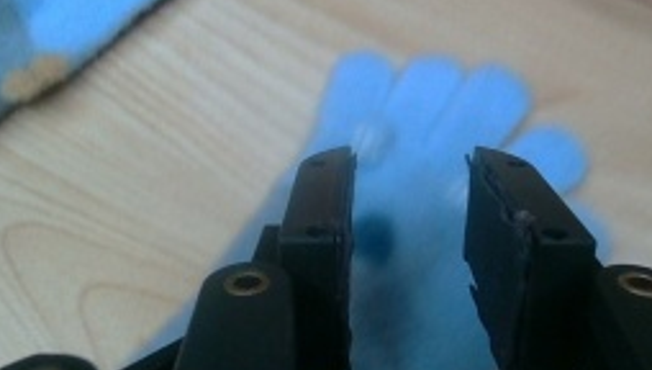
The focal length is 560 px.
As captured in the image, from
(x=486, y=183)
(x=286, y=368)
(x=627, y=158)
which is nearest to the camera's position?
(x=286, y=368)

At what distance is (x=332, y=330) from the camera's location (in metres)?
0.075

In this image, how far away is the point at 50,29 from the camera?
6.79 inches

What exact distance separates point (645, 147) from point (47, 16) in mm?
184

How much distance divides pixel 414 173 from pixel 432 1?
0.231 ft

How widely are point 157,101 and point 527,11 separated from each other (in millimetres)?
123

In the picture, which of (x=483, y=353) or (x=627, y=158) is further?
(x=627, y=158)

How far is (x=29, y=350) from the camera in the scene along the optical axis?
0.449 ft

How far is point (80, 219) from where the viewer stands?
0.503 feet

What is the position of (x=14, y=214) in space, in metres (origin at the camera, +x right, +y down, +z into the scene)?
(-0.084, 0.008, 0.155)

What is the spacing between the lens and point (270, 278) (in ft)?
0.237

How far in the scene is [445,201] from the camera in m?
0.145

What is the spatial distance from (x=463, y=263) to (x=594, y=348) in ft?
0.245

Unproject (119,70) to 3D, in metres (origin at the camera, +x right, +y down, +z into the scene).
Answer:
(-0.064, -0.036, 0.177)

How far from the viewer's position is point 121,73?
17.7 cm

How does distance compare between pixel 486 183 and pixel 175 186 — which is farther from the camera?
pixel 175 186

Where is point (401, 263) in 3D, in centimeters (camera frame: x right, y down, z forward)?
(1.9, 1.9, 13.9)

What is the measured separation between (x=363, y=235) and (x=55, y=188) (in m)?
0.086

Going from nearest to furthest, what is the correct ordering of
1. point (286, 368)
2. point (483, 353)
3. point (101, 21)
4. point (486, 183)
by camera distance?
point (286, 368), point (486, 183), point (483, 353), point (101, 21)

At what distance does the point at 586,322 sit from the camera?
69 mm

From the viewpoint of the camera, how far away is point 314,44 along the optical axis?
0.179m

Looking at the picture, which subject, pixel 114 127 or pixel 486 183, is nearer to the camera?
pixel 486 183

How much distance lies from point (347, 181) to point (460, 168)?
2.77 inches
